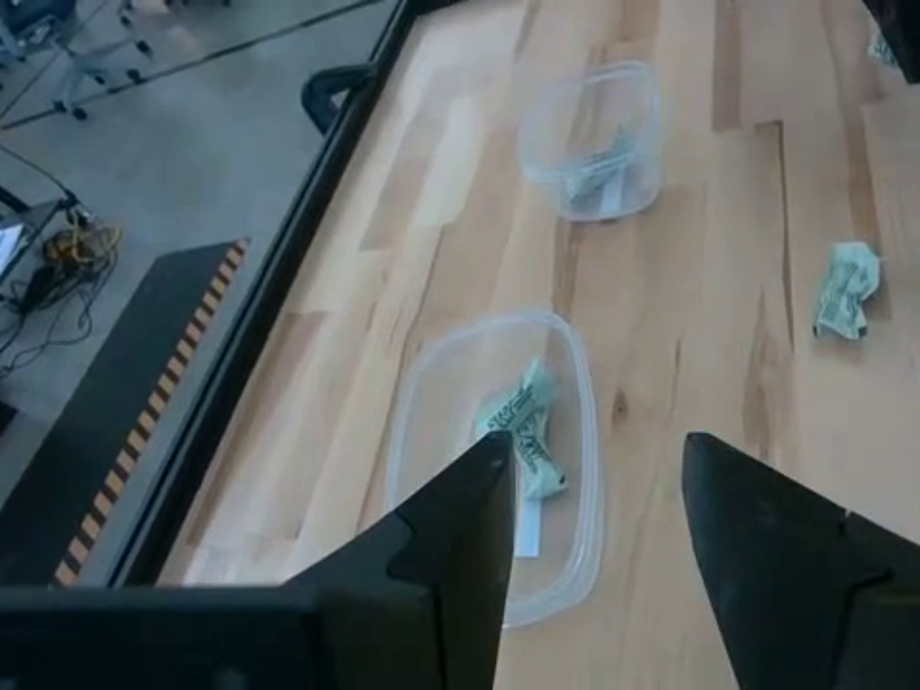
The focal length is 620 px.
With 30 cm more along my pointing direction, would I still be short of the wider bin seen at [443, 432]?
nope
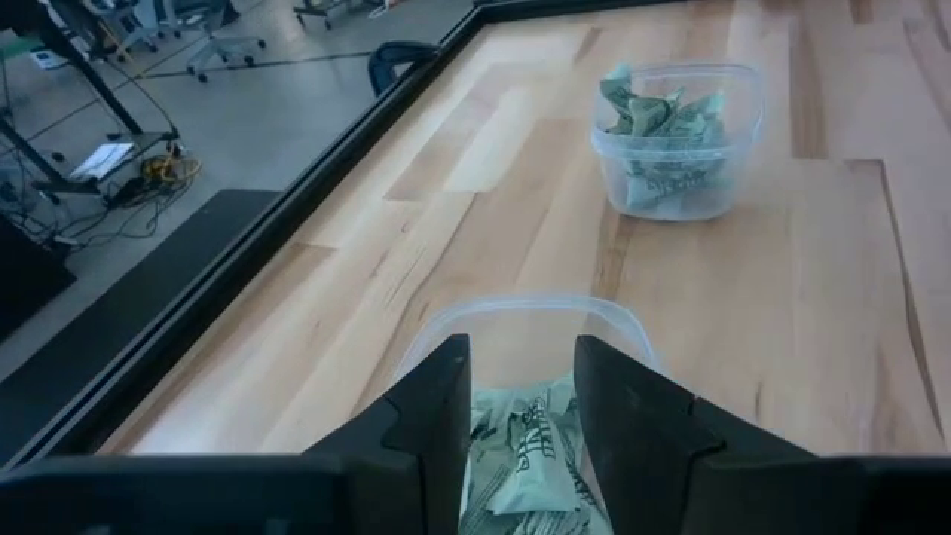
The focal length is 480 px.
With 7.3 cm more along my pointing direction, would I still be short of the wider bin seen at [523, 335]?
yep
